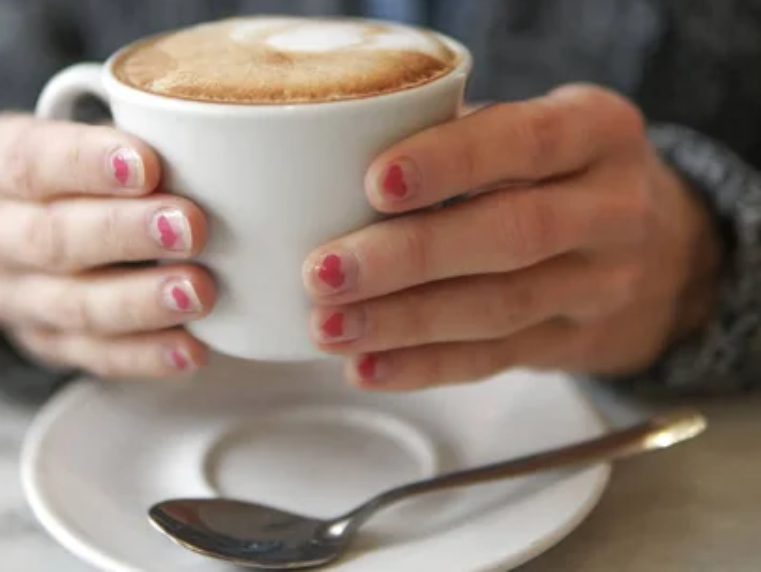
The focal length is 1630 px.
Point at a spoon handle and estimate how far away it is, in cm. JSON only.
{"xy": [548, 460], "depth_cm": 43.6}
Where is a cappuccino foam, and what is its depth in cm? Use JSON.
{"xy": [283, 59], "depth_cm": 41.0}
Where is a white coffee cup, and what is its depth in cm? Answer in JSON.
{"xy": [265, 186], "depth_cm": 39.8}
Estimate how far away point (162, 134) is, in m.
0.404
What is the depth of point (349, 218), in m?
0.407
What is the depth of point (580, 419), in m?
0.461
